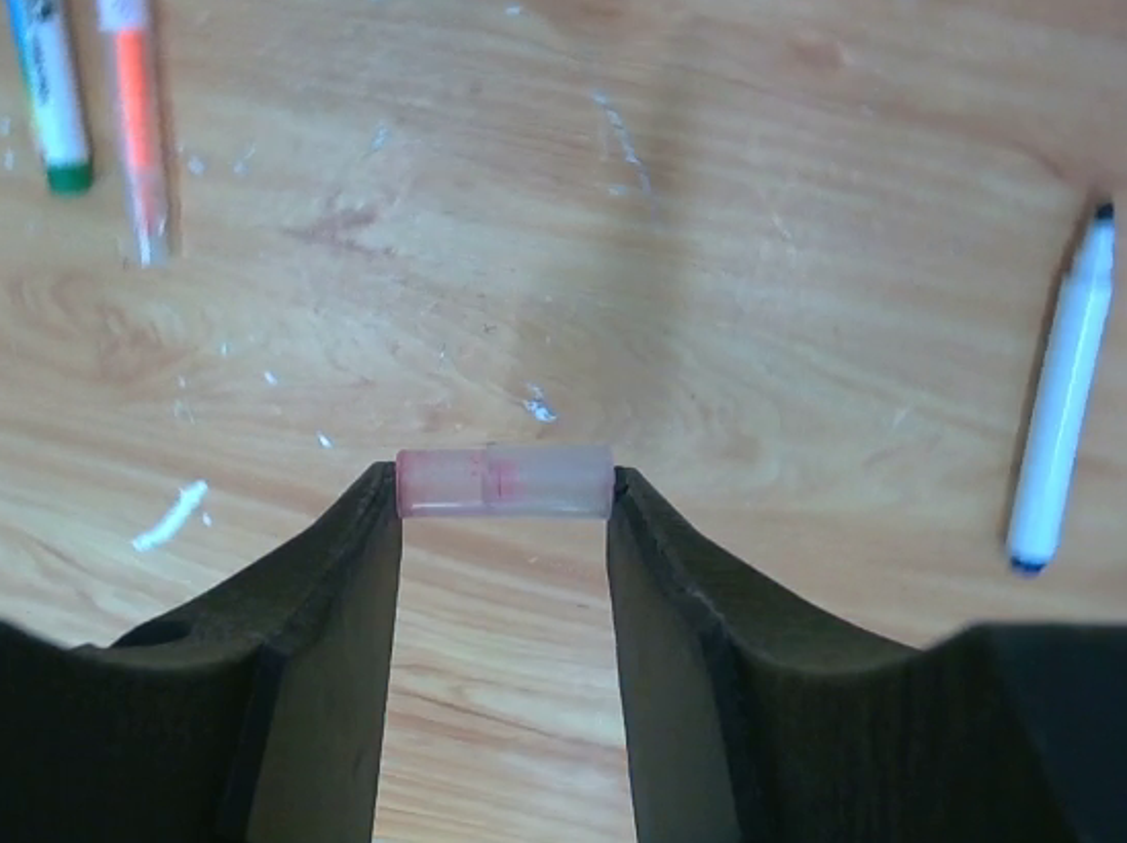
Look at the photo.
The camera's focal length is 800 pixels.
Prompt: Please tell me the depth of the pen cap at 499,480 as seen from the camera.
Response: 13.6 cm.

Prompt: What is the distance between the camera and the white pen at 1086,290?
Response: 16.6 cm.

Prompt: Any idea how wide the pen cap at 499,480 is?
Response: 1.2 cm.

